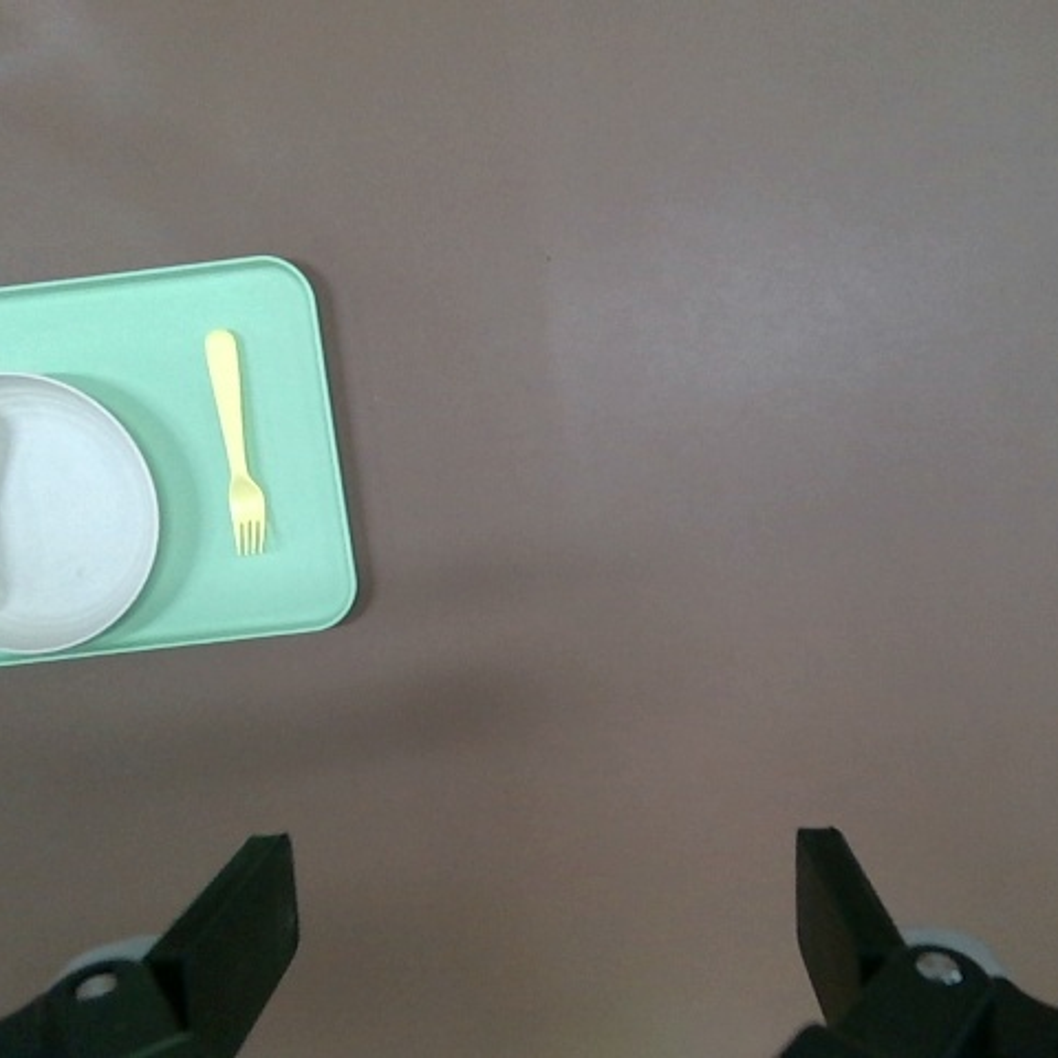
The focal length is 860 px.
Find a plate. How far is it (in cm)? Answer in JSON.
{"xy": [65, 519], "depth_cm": 60.9}
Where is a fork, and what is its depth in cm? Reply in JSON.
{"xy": [223, 353], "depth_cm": 59.6}
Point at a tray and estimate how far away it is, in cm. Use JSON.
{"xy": [115, 336], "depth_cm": 59.8}
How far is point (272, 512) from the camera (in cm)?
61.2
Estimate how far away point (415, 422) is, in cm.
60.6
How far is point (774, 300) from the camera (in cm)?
59.4
